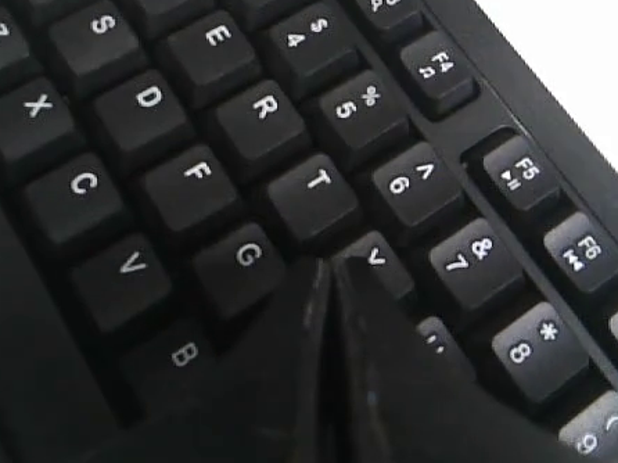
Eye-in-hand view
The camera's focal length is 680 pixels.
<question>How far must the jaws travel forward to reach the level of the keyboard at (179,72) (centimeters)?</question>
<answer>around 3.6cm</answer>
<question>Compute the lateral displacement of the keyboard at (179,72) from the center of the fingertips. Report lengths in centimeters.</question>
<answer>left: 3.0cm</answer>
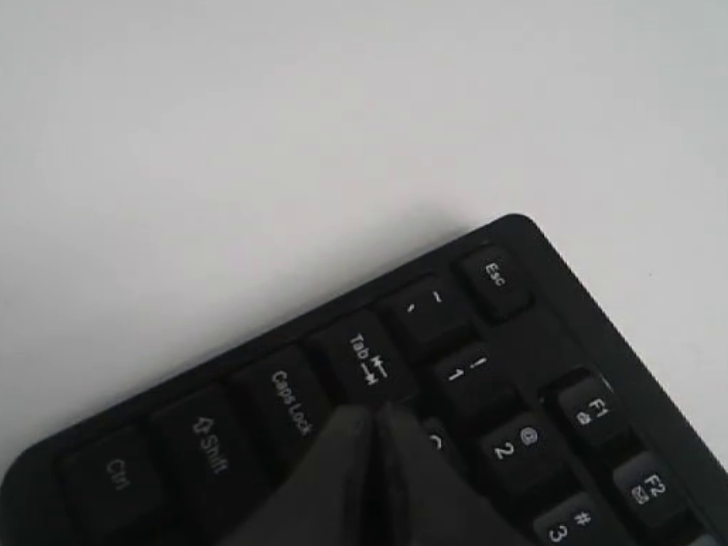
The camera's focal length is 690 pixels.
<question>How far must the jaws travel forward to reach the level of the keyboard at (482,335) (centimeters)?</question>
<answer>around 4.8cm</answer>
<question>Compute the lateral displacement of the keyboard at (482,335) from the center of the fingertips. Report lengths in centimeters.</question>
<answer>right: 2.7cm</answer>
